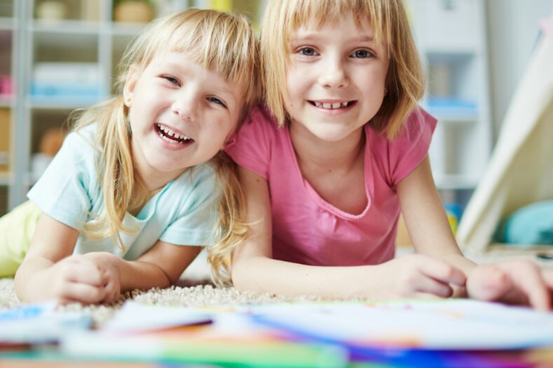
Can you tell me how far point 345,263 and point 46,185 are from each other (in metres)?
0.51

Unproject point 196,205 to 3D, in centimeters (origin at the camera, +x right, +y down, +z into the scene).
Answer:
(-13, 3, 85)

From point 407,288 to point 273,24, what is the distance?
0.45m

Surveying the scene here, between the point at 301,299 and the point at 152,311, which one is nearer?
the point at 152,311

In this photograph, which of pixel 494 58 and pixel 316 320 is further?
pixel 494 58

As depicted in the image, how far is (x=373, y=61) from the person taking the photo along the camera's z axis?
0.77m

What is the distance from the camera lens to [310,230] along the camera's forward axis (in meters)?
0.91

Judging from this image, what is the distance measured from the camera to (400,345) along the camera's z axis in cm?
37

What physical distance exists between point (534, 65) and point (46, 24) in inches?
78.4

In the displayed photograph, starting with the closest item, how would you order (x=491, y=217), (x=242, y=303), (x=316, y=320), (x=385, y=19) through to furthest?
(x=316, y=320), (x=242, y=303), (x=385, y=19), (x=491, y=217)

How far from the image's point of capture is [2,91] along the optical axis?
7.58ft

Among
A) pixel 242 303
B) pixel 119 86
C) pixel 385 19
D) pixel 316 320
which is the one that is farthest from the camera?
pixel 119 86

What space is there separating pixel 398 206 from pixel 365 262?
0.12 m

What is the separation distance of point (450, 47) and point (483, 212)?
4.16ft

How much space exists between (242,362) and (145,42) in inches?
26.2

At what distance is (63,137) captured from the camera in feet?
7.90

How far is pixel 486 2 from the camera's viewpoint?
2957 mm

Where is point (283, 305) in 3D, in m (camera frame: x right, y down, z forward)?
(0.01, 0.12, 0.55)

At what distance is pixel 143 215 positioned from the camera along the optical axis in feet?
2.77

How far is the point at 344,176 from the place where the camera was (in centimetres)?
91

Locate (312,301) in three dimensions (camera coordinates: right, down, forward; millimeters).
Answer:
(39, 131, 607)

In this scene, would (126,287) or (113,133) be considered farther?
(113,133)

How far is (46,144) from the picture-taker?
236cm
